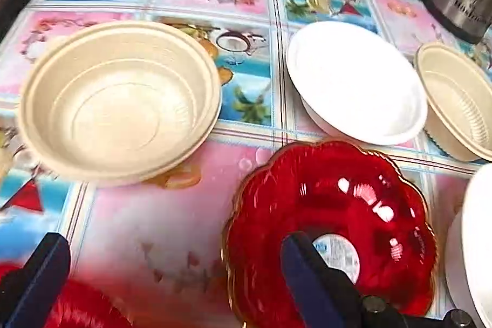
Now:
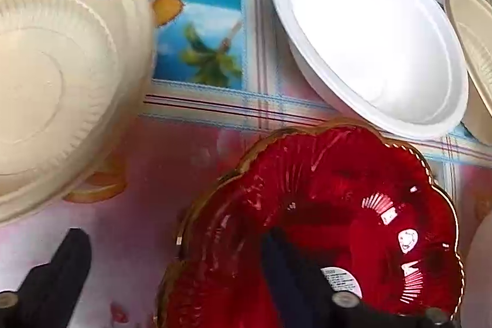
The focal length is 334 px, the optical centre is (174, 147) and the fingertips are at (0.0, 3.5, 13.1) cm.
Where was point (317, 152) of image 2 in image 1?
[317, 158]
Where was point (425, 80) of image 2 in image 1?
[394, 111]
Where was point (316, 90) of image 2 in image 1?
[318, 125]
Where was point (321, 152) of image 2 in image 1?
[319, 158]
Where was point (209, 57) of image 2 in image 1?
[250, 106]
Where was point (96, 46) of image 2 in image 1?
[180, 97]
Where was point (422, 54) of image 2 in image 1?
[394, 95]
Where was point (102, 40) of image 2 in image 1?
[185, 94]
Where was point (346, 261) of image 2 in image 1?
[345, 235]
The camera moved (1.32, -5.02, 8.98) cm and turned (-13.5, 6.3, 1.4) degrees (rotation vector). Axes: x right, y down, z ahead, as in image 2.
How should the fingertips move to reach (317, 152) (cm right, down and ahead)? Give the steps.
Match in image 1: (317, 158)
Lens distortion: small
With the camera's turn undone = (317, 158) rotated by (13.5, -6.3, -1.4) degrees = (277, 76)
Shift in y = 76 - 152 = -76 px
Pixels from centre = 76 - 147 = -71 px
Depth = (focal length × move down - pixels from centre × move ahead) / shift = (334 × (-5.02) - (-71) × 8.98) / (-76) = (-1676.68 - (-637.58)) / (-76) = -1039.1 / (-76) = 13.7 cm
Right of the camera ≈ 6.3 cm
Down from the camera ≈ 0.2 cm
Offset = (right, down, depth) - fingertips = (6.3, 0.2, 13.7) - (0.0, 3.5, 13.1) = (6.3, -3.3, 0.6) cm
If I closed now, would that point be between the fingertips? no
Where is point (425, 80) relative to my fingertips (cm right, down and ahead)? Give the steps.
Match in image 1: (394, 111)
Lens distortion: too large to triangulate
Depth ≈ 15.5 cm
Right of the camera ≈ 15.1 cm
Down from the camera ≈ -4.0 cm
Offset = (right, down, depth) - fingertips = (15.1, -4.0, 15.5) - (0.0, 3.5, 13.1) = (15.1, -7.5, 2.4) cm
If I closed now, would that point be between the fingertips? no
